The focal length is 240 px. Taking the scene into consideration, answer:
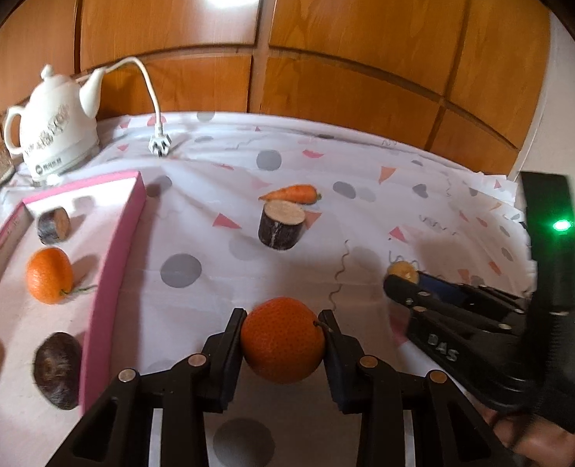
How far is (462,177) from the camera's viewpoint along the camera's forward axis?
0.446 metres

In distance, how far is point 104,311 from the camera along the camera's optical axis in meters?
0.102

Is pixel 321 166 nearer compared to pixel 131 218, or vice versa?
pixel 131 218

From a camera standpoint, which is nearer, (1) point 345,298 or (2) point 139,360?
(2) point 139,360

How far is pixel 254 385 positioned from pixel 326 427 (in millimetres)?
47

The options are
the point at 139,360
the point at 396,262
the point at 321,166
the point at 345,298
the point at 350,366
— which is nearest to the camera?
the point at 350,366

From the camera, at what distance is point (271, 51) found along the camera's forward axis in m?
0.327

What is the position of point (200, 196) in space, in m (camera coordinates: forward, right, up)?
(0.223, -0.086, 0.038)

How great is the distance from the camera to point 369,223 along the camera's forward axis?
0.818ft

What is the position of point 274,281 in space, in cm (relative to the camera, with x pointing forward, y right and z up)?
(16.7, -0.9, -3.4)

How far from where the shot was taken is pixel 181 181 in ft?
0.760

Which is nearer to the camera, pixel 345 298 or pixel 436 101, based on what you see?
pixel 345 298

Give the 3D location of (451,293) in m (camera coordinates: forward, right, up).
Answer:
(0.150, 0.129, -0.044)

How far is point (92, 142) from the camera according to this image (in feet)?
0.923

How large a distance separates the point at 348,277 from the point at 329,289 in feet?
0.075

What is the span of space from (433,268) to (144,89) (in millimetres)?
530

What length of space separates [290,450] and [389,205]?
11.13 inches

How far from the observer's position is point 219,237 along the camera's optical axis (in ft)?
0.619

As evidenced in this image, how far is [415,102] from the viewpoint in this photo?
38.7 cm

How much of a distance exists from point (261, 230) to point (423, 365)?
16.4 centimetres

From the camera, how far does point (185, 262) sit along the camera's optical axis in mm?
163

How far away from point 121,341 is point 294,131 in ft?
1.309

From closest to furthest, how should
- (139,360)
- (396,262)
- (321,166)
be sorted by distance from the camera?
1. (139,360)
2. (396,262)
3. (321,166)
